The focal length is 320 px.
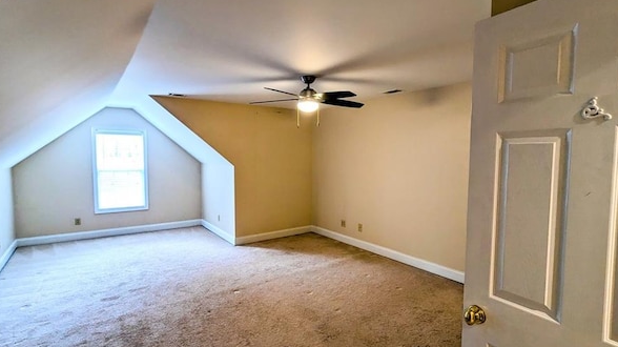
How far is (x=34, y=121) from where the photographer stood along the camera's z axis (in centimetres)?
290

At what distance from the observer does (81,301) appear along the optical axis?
3.24m

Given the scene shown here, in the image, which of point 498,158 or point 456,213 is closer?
point 498,158

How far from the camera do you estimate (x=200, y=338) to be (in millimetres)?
2601

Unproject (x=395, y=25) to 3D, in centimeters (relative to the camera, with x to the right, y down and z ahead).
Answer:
(54, -91, 199)

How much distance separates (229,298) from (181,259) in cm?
153

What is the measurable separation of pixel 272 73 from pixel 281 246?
9.53 feet

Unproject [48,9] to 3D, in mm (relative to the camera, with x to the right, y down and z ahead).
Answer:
(-1078, -678, 1349)

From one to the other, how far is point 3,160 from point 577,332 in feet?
16.7

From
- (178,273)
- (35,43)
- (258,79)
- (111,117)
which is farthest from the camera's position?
(111,117)

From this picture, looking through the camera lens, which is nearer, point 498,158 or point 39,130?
point 498,158

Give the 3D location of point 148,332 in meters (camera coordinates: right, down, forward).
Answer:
(-1.32, 1.32, 2.68)

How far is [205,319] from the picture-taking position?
2.90 meters

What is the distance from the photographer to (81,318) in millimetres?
2911

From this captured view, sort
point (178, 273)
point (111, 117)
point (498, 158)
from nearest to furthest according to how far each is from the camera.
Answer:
point (498, 158), point (178, 273), point (111, 117)

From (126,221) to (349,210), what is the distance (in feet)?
13.2

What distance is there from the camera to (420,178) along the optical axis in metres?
4.04

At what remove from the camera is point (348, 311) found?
302 cm

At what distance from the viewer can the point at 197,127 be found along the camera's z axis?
4740 millimetres

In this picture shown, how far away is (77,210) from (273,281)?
3.93 meters

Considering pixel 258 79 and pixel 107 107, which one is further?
pixel 107 107

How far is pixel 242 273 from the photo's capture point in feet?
13.0

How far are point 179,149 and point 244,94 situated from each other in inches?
108
